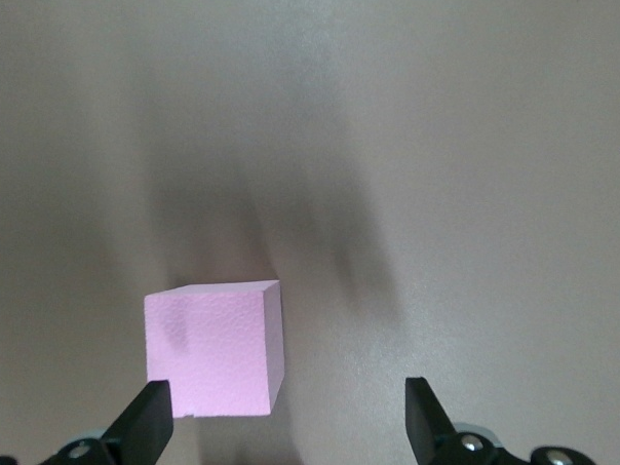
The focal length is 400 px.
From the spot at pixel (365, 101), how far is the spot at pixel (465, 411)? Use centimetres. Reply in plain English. It comes to 20.3 centimetres.
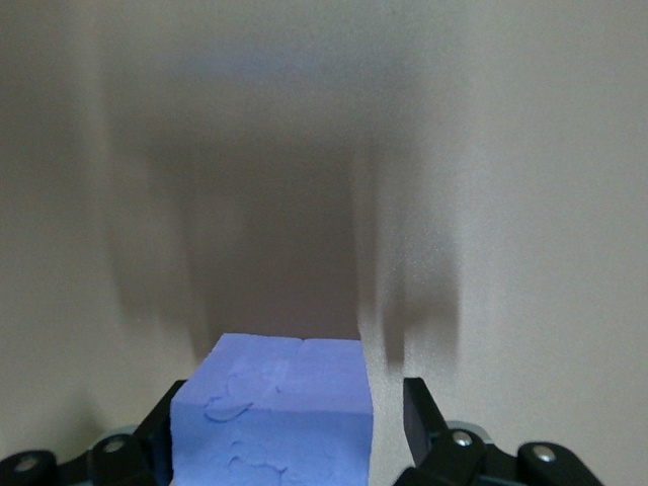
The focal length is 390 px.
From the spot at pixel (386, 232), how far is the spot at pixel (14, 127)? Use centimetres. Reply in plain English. It comes to 16.2 centimetres.
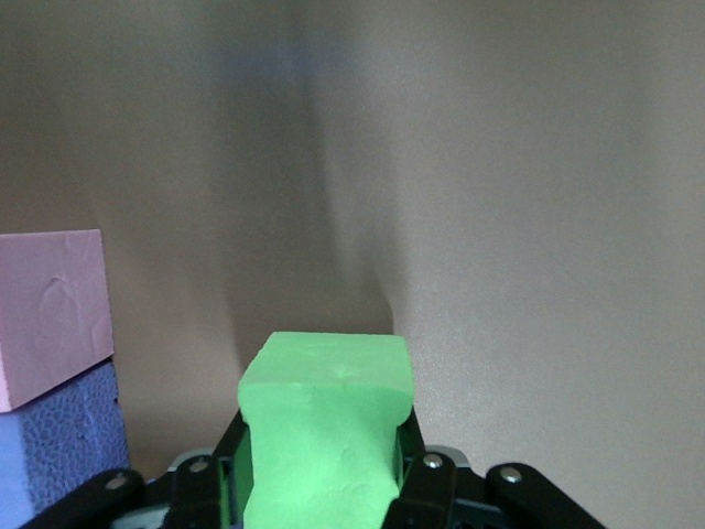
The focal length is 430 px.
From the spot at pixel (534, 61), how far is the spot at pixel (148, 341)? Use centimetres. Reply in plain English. It comes to 22.4 centimetres.
